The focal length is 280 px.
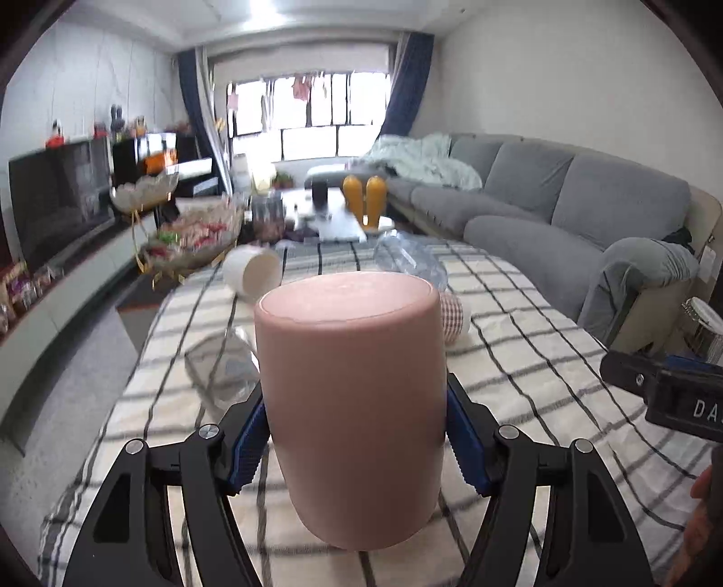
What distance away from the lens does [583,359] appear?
24.9cm

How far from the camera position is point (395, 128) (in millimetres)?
2829

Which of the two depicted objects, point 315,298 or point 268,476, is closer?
point 315,298

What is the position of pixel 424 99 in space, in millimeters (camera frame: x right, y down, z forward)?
(824, -2563, 2658)

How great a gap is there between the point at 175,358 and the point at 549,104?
2.318 metres

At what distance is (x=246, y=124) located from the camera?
3.480m

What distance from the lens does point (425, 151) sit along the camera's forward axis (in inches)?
87.49

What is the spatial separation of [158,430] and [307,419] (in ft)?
0.678

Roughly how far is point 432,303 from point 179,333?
1.073ft

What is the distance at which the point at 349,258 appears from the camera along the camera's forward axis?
18.16 inches

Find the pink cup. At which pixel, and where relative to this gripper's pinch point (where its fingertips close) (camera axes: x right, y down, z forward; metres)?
[350, 398], offset (-0.002, -0.011, -0.060)

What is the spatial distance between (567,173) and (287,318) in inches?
67.61

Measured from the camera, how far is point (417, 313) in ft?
0.248

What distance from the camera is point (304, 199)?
54.41 inches

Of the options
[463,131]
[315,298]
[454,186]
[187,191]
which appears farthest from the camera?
[463,131]

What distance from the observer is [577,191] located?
1.008 metres

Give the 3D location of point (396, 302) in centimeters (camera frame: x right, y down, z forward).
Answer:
(1.1, -0.1, 7.9)
